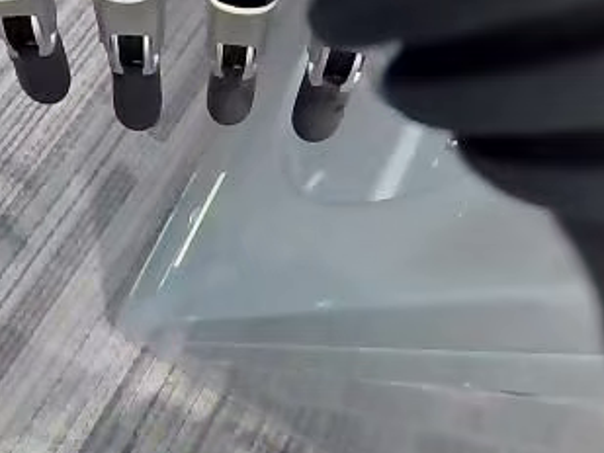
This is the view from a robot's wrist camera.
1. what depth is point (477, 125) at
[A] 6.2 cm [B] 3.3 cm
A
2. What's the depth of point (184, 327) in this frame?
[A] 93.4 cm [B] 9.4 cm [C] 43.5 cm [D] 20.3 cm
C
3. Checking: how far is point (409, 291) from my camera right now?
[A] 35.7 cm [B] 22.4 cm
B
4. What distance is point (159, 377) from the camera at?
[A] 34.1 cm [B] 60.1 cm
B
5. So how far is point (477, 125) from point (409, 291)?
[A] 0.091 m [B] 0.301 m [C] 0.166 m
C
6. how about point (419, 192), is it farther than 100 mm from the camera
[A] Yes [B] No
A
